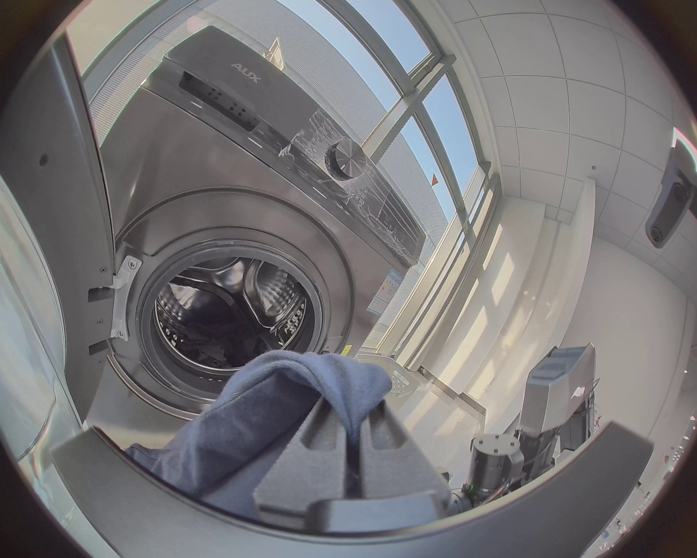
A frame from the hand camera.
Operator: I'm trying to figure out how much farther back the spot at pixel column 436, row 380 is than the spot at pixel column 235, row 181. Any idea?
[A] 0.93 meters
[B] 1.94 meters
Robot: [B] 1.94 meters
Operator: I'm trying to figure out how much farther back the spot at pixel column 502, row 235 is than the spot at pixel column 289, row 174. Any idea?
[A] 4.22 meters
[B] 1.93 meters
[C] 9.23 meters
Robot: [B] 1.93 meters
Operator: I'm trying to figure out how much farther back the spot at pixel column 482, row 198 is than the spot at pixel column 266, row 188. Any idea?
[A] 0.88 meters
[B] 1.88 meters
[C] 0.41 meters
[D] 4.03 meters
Robot: [B] 1.88 meters
Operator: What's the length of the vector from the spot at pixel column 289, row 174 to the spot at pixel column 436, row 380?
[A] 2.70 meters
[B] 1.26 meters
[C] 12.44 meters
[D] 5.79 meters
Robot: [A] 2.70 meters
Operator: Depth to the spot at pixel column 505, row 217, please.
[A] 4.32 meters
[B] 2.15 meters
[C] 0.53 meters
[D] 1.07 meters
Robot: [B] 2.15 meters
